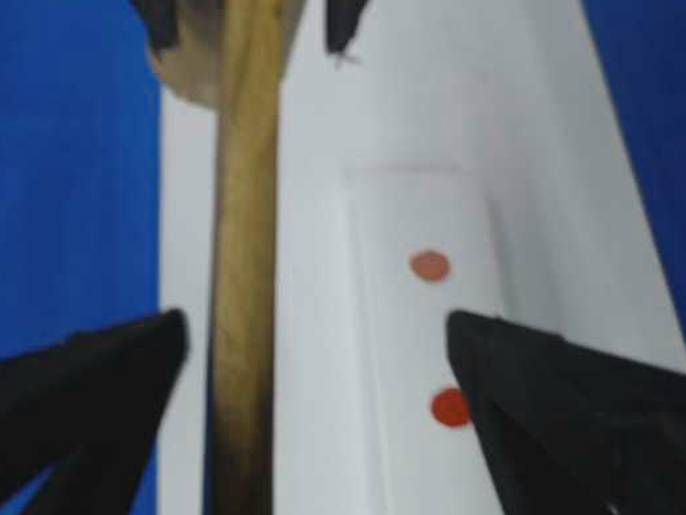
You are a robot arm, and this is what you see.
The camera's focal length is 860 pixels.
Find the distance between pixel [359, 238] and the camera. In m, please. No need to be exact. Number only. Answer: 0.36
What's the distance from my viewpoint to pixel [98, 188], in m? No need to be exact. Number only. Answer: 0.38
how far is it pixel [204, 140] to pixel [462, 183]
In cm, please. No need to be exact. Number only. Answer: 12
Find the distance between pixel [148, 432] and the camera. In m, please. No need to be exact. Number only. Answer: 0.14
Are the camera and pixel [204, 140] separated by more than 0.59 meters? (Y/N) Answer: N
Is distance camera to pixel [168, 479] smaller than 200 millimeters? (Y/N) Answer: N
